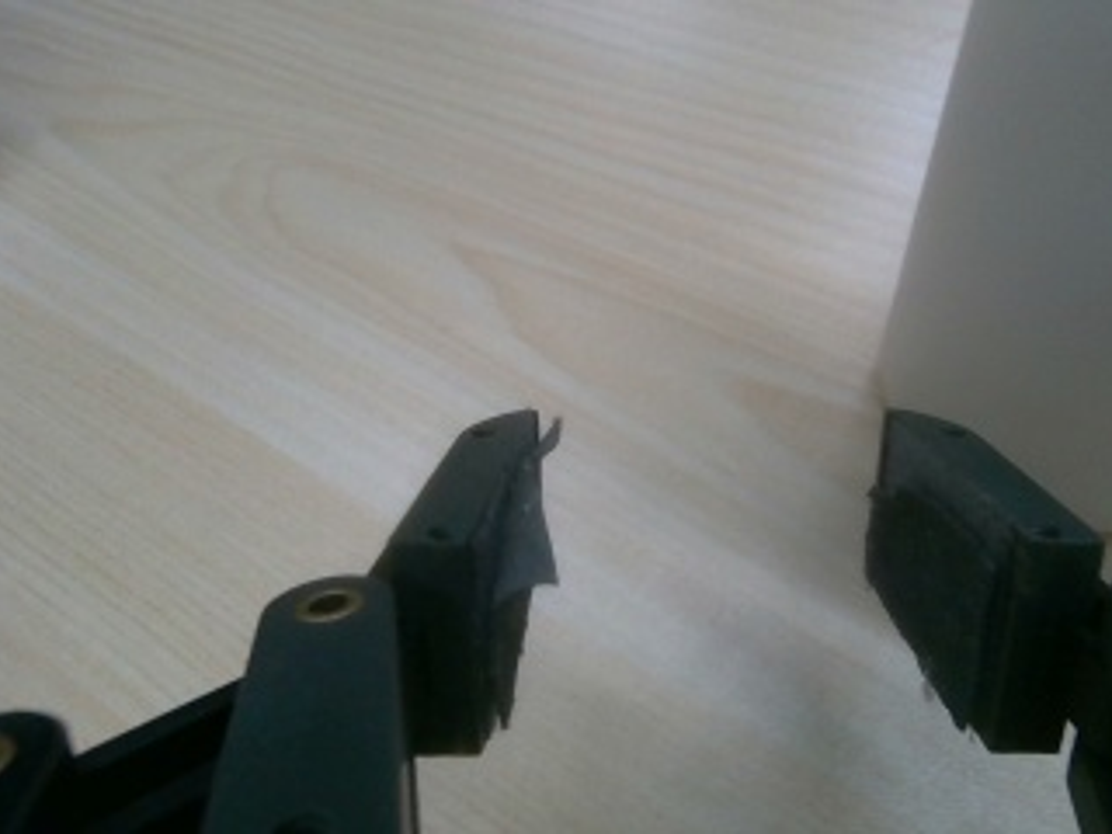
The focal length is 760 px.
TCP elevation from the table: 1.6 in
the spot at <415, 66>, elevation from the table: 0.0 in
